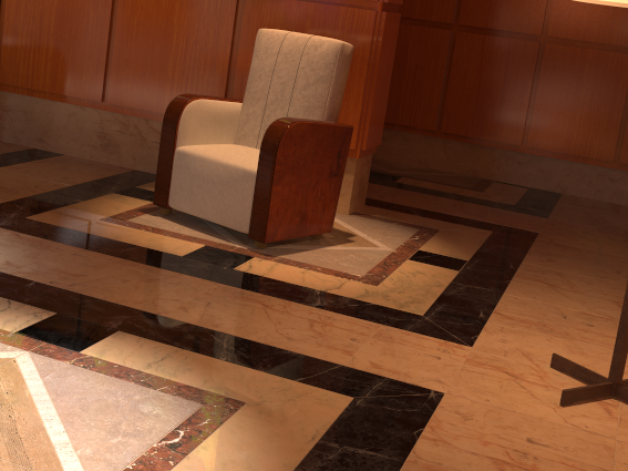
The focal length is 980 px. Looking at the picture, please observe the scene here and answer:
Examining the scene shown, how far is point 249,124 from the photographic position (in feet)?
16.1

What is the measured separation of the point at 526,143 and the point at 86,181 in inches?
134

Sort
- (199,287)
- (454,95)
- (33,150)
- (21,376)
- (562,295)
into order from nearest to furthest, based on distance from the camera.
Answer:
1. (21,376)
2. (199,287)
3. (562,295)
4. (33,150)
5. (454,95)

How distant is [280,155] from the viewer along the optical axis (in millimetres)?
4338

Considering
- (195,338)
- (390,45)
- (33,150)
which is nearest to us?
(195,338)

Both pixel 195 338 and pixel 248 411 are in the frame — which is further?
pixel 195 338

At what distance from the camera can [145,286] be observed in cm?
369

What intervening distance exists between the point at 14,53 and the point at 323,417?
396cm

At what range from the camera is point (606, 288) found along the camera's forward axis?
4.72 m

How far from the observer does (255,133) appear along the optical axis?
4887 mm

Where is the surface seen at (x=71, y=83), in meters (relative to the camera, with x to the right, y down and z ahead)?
(-1.47, -0.92, 5.81)

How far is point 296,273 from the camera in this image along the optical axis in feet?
13.7

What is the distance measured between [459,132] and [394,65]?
690 millimetres

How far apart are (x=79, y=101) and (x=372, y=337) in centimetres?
305

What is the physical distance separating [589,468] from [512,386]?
1.76 ft

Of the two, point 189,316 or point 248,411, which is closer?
point 248,411

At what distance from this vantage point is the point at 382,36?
5.20 meters

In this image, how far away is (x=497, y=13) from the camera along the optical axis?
7.09 metres

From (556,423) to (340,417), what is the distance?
26.6 inches

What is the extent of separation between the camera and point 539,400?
10.5 feet

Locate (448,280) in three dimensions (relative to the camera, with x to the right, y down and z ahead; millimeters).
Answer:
(586, 196, 4426)

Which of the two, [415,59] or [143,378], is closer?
[143,378]

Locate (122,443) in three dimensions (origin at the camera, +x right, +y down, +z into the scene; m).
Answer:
(-0.48, 0.52, 2.46)
